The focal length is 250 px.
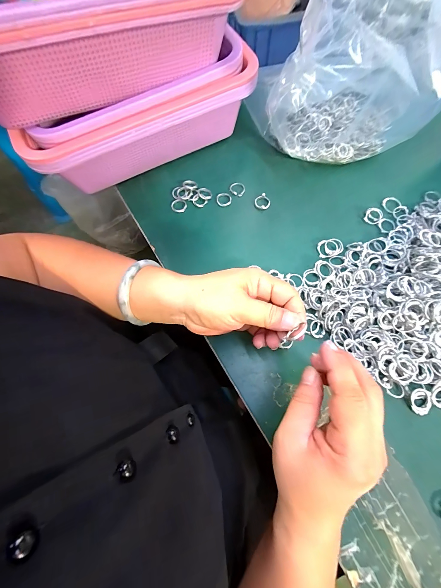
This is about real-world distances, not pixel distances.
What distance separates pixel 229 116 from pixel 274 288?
0.27 metres

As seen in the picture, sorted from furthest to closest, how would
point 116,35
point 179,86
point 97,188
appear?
point 97,188 → point 179,86 → point 116,35

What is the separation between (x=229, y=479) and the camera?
0.26m

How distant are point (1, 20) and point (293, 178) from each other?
32.7cm

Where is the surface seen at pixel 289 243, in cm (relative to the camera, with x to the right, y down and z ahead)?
(9.1, -6.6, 32.5)

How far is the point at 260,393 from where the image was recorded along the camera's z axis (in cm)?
26.2

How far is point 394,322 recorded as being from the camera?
256 millimetres

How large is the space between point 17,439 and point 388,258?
0.38 m

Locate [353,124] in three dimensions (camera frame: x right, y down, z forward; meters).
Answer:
(0.188, -0.239, 0.348)

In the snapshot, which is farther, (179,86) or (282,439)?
(179,86)

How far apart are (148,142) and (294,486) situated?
37.2 centimetres

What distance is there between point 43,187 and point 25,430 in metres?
0.94

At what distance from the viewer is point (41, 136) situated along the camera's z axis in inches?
10.35

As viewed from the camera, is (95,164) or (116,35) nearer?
(116,35)

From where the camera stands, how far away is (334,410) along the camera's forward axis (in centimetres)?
16.0

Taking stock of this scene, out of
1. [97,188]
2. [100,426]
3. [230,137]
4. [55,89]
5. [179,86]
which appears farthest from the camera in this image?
[230,137]

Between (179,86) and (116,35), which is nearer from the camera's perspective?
(116,35)

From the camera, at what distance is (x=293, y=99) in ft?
1.04

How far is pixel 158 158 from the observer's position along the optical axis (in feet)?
1.15

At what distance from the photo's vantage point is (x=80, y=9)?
190 mm

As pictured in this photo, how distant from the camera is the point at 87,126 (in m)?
0.27

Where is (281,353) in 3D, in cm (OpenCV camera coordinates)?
(6.8, 6.6, 27.4)

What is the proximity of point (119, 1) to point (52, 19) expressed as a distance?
0.173ft
